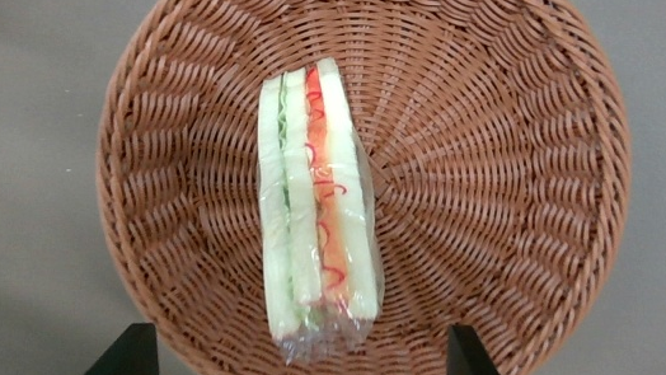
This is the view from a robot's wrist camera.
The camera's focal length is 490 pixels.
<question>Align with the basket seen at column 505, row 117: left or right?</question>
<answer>Right.</answer>
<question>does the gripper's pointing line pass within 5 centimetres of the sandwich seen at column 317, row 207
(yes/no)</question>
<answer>yes</answer>
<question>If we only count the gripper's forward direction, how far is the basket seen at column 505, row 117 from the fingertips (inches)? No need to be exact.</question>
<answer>Something like 6 inches.</answer>
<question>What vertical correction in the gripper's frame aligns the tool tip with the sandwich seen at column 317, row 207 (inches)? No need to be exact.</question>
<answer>The gripper should go 1 inch up.</answer>
